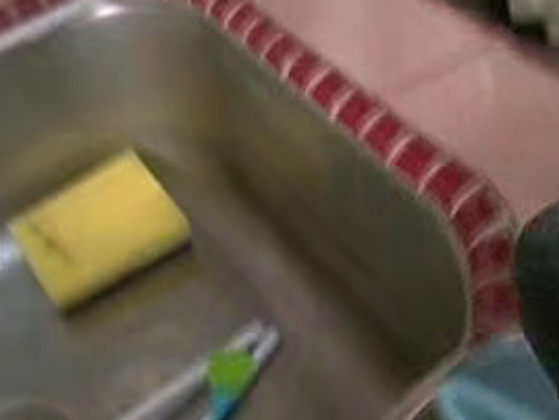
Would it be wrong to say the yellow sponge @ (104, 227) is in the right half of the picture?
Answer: yes
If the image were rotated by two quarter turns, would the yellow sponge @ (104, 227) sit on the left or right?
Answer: right
